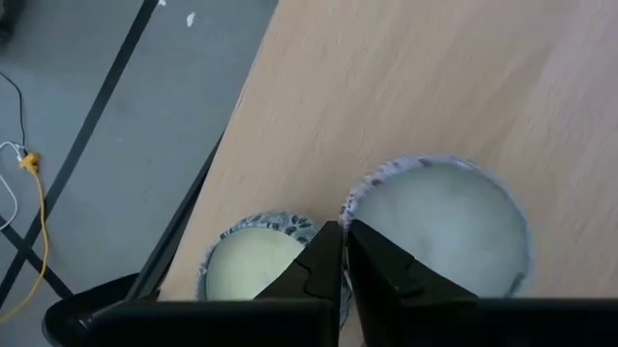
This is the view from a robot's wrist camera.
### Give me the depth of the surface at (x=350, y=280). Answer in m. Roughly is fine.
about 0.10 m

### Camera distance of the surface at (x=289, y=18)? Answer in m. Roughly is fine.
about 0.15 m

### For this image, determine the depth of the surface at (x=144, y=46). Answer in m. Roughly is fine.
about 1.40 m

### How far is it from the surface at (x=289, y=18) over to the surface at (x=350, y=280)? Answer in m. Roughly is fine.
about 0.12 m

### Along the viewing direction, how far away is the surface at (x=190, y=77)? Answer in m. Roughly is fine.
about 1.33 m

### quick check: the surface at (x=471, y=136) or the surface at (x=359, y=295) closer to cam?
the surface at (x=359, y=295)

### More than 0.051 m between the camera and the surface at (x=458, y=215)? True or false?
true

